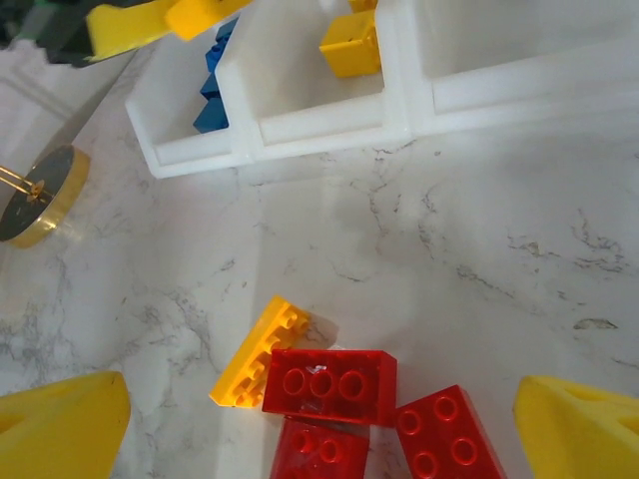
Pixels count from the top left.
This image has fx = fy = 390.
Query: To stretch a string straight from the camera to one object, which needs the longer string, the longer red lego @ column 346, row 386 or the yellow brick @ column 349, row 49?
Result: The yellow brick
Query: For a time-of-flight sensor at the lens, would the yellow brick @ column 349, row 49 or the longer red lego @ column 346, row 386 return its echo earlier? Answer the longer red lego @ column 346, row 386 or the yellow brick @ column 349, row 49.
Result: The longer red lego
